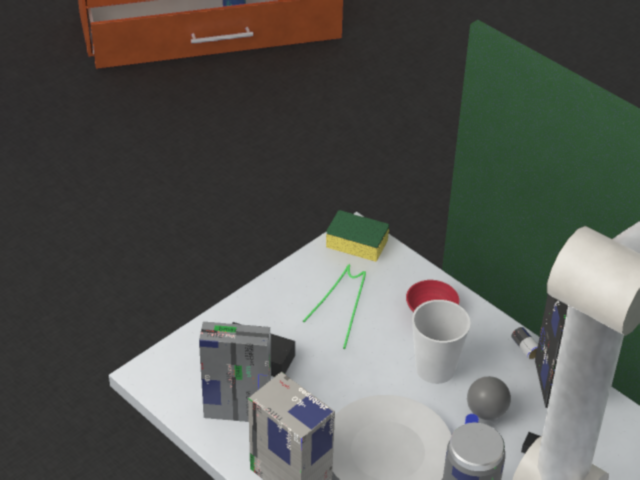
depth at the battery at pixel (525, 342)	214 cm.
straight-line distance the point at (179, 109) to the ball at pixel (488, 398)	178 cm.
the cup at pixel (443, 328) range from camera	211 cm.
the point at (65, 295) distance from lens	307 cm.
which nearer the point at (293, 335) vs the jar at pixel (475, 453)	The jar at pixel (475, 453).
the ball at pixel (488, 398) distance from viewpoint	201 cm.
